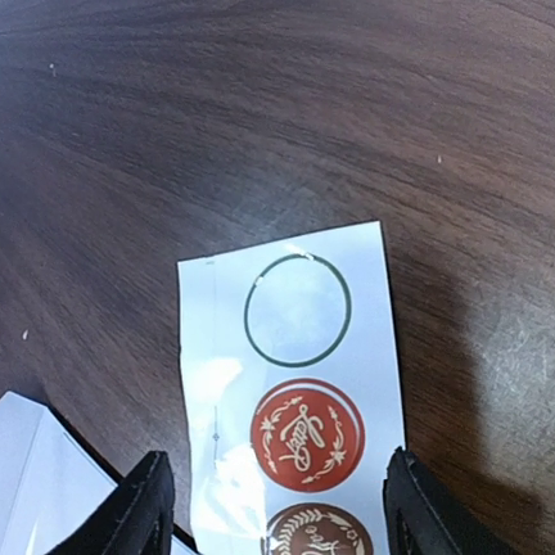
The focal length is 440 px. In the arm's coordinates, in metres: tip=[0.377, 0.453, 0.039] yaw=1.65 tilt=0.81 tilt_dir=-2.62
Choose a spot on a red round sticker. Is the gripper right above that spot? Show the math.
Red round sticker: at (307, 436)
Spot straight below the gripper: (310, 461)
Error right in the image ≈ 0.000 m
Error up in the image ≈ 0.008 m
Image right, in the arm's axes = (cos(yaw), sin(yaw)) = (cos(1.65), sin(1.65)) = (-0.079, 0.997)
Image up, in the arm's axes = (-sin(yaw), cos(yaw)) = (-0.997, -0.079)
Move = error right * image right + error up * image up = 0.000 * (-0.079, 0.997) + 0.008 * (-0.997, -0.079) = (-0.008, -0.001) m
Goal = tip + move = (0.377, 0.453) + (-0.008, -0.001) = (0.369, 0.452) m
Length of the move = sqrt((-0.008)^2 + (-0.001)^2) = 0.008 m
Lined up (within 0.02 m)? 0.008 < 0.02, so yes
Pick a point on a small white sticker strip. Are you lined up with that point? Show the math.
Small white sticker strip: at (290, 348)
Spot straight below the gripper: (310, 461)
Error right in the image ≈ -0.005 m
Error up in the image ≈ 0.033 m
Image right, in the arm's axes = (cos(yaw), sin(yaw)) = (cos(1.65), sin(1.65)) = (-0.079, 0.997)
Image up, in the arm's axes = (-sin(yaw), cos(yaw)) = (-0.997, -0.079)
Move = error right * image right + error up * image up = -0.005 * (-0.079, 0.997) + 0.033 * (-0.997, -0.079) = (-0.033, -0.008) m
Goal = tip + move = (0.377, 0.453) + (-0.033, -0.008) = (0.344, 0.445) m
Length of the move = sqrt((-0.033)^2 + (-0.008)^2) = 0.034 m
Lined up (within 0.02 m)? 0.034 >= 0.02, so no
